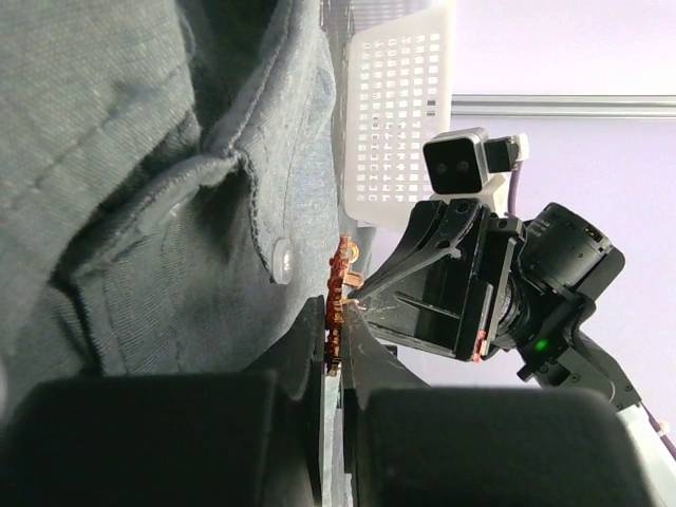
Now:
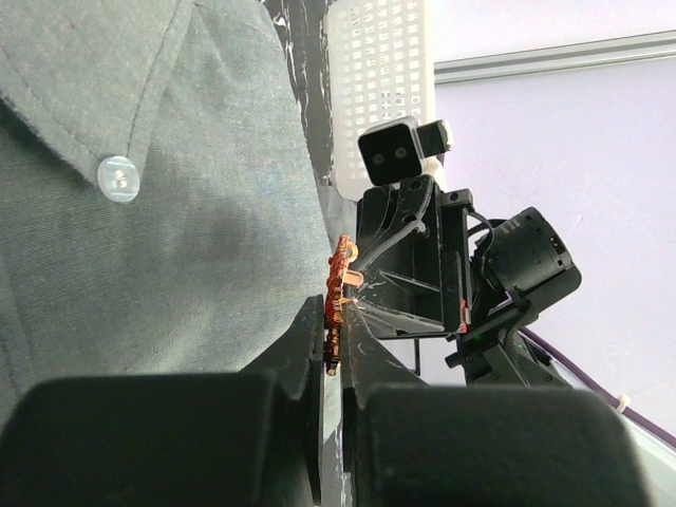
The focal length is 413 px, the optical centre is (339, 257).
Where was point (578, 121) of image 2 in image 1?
[550, 164]
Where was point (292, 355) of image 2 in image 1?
on the gripper
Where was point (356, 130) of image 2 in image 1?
[369, 155]
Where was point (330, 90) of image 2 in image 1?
[346, 113]
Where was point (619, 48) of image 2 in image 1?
[589, 104]
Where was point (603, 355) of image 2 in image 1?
hidden
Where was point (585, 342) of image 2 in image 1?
hidden
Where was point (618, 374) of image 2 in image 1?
hidden
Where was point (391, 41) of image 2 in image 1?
[412, 77]
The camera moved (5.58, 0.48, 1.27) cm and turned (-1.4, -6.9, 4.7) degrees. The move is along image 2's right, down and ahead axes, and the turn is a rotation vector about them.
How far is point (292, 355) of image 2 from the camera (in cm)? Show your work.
In image 1: it moves with the camera, so can't triangulate
Depth by eye ≈ 9.4 cm
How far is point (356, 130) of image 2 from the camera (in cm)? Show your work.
In image 1: (369, 155)
Lens distortion: small
With the camera's turn undone = (369, 155) rotated by (1.4, 6.9, -4.7) degrees = (411, 138)
Parallax in x = 411 - 356 = 55 px
Pixels from centre = 411 - 339 = 72 px
Depth = (focal length × move right - pixels from centre × move ahead) / parallax = (413 × 5.58 - 72 × 1.27) / 55 = (2304.54 - 91.44) / 55 = 2213.1 / 55 = 40.2 cm
